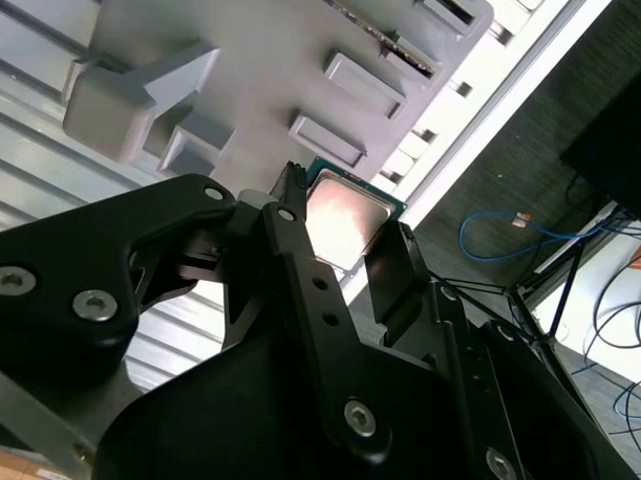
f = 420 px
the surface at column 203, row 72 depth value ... 279 millimetres
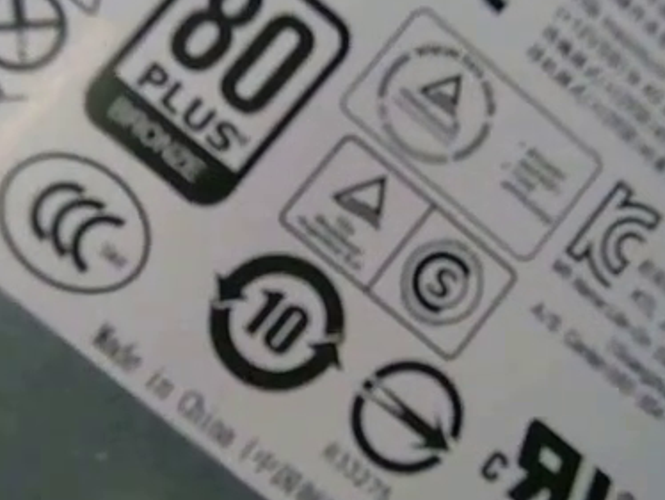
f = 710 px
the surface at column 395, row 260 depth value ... 37 millimetres
